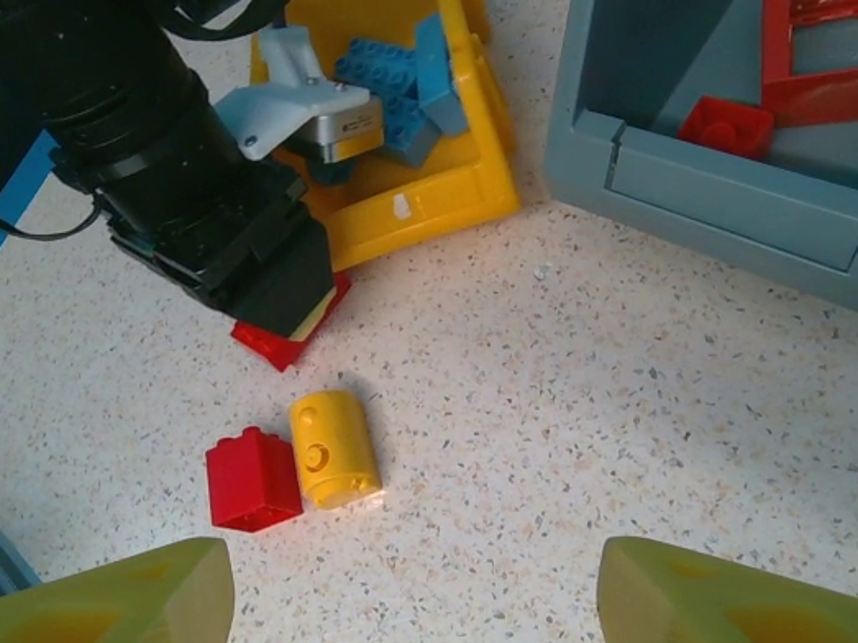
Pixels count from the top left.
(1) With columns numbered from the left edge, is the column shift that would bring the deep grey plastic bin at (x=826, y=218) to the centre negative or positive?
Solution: negative
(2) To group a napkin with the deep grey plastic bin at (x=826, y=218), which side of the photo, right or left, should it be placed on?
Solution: right
